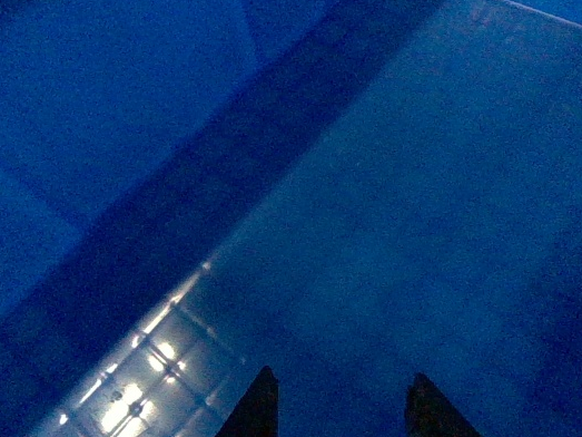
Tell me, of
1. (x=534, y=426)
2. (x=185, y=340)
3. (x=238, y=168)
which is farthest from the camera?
(x=238, y=168)

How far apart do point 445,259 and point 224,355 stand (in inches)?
4.49

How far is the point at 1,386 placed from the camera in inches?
8.22

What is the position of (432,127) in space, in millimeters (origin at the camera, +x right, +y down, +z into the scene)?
(78, -50, 249)

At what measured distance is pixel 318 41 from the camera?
286mm

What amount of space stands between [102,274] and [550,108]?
0.837 ft

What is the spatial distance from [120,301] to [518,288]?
191 mm

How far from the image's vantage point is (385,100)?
10.28 inches

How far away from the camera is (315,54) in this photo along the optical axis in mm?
282

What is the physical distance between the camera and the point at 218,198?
243mm

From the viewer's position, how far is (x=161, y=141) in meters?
0.248

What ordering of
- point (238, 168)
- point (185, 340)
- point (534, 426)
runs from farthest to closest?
point (238, 168) → point (185, 340) → point (534, 426)

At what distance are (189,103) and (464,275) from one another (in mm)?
171

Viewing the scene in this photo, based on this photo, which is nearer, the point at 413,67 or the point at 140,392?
the point at 140,392

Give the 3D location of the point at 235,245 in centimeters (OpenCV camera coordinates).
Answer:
(-2.9, 1.4, 22.8)

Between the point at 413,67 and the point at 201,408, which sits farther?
the point at 413,67

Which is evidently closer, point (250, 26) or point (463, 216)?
point (463, 216)

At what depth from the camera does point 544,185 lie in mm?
224

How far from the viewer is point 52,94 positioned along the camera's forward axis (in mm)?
182

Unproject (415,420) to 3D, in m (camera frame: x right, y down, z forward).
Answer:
(0.027, 0.044, 0.093)

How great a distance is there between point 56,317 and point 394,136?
0.658ft

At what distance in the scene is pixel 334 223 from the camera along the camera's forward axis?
0.750ft

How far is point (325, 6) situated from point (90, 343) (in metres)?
0.244
